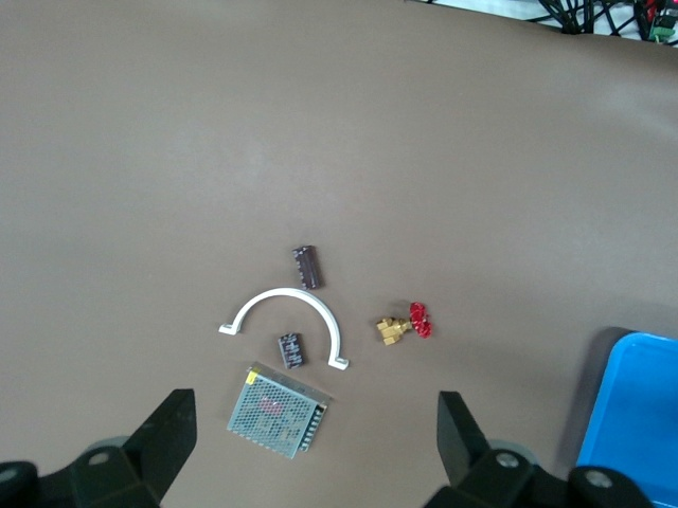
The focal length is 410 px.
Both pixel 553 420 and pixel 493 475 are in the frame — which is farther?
pixel 553 420

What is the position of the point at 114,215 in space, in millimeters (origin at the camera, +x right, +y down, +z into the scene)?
(-359, -68, 644)

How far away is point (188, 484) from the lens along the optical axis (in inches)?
26.16

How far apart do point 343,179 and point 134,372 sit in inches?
17.97

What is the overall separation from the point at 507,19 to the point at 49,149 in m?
0.72

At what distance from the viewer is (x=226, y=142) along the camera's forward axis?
619mm

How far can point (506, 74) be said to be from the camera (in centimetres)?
57.3

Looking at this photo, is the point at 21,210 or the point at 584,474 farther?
the point at 21,210

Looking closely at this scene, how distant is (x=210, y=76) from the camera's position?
614 mm

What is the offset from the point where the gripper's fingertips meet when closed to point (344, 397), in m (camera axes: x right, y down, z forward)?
(0.014, 0.151, 0.465)

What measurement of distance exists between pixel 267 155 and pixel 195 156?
0.370 ft

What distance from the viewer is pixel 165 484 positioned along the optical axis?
12.5 cm

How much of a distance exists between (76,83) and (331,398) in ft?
2.07

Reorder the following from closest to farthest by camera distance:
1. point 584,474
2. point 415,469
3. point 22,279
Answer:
1. point 584,474
2. point 415,469
3. point 22,279

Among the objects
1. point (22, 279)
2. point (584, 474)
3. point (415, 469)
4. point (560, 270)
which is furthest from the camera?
point (22, 279)

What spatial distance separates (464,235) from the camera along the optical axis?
1.949 ft

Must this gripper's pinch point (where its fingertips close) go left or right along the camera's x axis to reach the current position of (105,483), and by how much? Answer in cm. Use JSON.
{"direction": "left", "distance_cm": 4.4}

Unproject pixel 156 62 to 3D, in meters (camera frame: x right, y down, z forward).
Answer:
(-0.284, -0.298, 0.621)

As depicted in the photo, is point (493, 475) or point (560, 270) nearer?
point (493, 475)

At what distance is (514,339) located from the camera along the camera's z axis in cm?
59.8

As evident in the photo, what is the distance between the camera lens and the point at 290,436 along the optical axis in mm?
607

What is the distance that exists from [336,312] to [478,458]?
1.685ft

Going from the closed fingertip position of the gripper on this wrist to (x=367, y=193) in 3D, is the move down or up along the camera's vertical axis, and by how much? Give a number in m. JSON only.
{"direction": "up", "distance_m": 0.158}

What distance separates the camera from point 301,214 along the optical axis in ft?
2.02

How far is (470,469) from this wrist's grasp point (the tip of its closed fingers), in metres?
0.07

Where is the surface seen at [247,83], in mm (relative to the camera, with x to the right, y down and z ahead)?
(-142, -262, 609)

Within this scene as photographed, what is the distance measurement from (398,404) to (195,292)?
1.175ft
